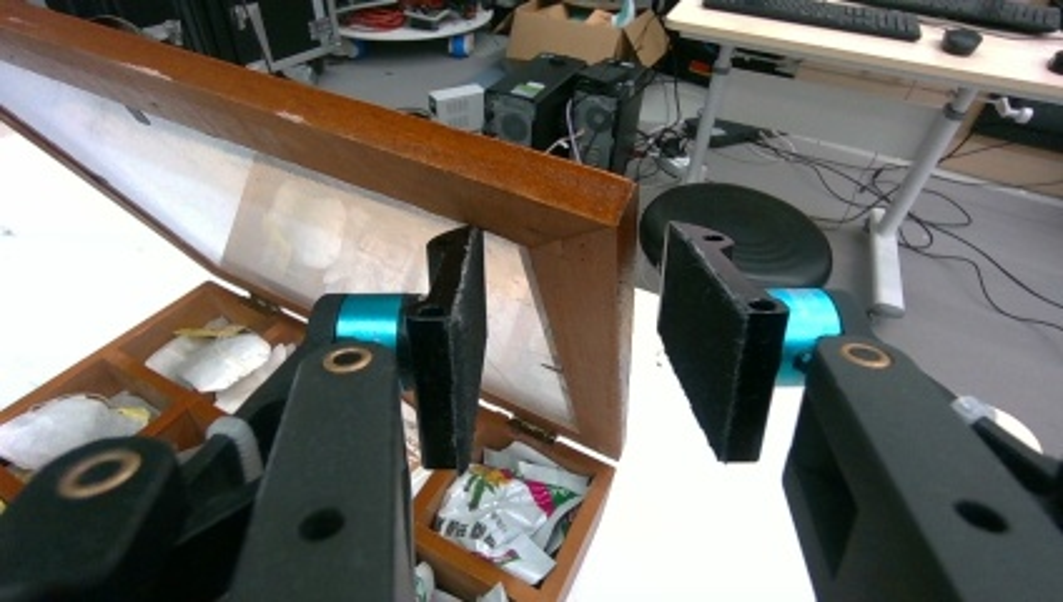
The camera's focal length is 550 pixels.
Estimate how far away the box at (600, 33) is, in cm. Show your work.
Physical size ≈ 69.6 cm
Edge pixels: (513, 28), (668, 37)
Size in pixels = √((668 - 513)² + (37 - 28)²) = 155 px
Depth = focal length · physical size / size in pixels = 550 · 69.6 / 155 = 247.0 cm
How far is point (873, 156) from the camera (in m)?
2.12
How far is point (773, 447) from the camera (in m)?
0.32
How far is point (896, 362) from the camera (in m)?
0.07
